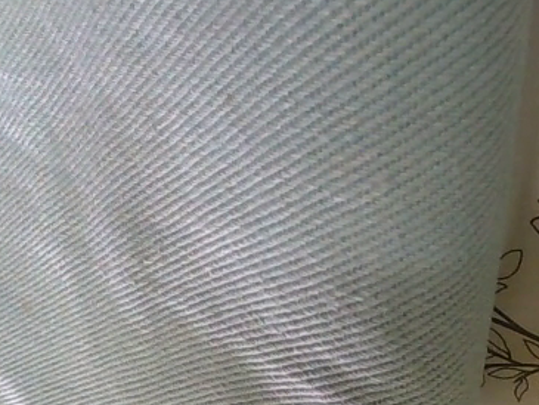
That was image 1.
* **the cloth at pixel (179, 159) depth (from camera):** 9.2 centimeters
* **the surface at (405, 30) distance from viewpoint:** 6.8 centimeters
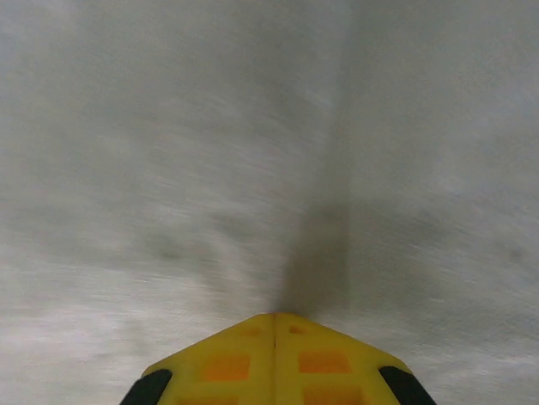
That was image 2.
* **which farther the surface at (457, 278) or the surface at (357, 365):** The surface at (457, 278)
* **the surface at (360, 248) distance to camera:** 8.6 centimeters
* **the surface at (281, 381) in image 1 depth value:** 9.2 centimeters
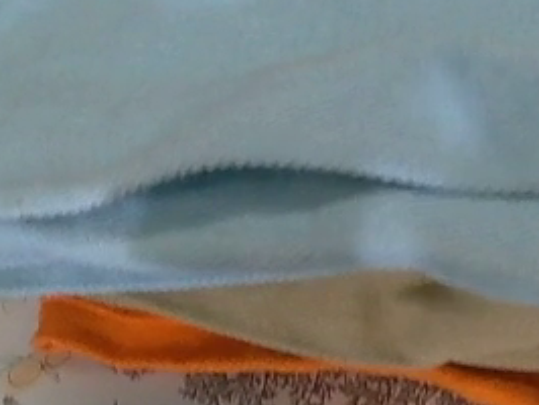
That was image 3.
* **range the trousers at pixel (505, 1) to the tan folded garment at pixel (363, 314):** 7.2 centimeters
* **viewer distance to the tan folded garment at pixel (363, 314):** 16.8 centimeters
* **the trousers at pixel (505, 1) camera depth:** 16.1 centimeters
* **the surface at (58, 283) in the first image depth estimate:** 12.3 centimeters
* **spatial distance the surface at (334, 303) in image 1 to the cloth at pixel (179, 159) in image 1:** 3.3 centimeters
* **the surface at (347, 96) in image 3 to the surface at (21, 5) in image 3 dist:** 10.9 centimeters
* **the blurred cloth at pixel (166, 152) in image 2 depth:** 8.4 centimeters
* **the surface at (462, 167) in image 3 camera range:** 12.1 centimeters
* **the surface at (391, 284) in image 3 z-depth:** 16.0 centimeters
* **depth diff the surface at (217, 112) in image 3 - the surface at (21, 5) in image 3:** -6.4 centimeters
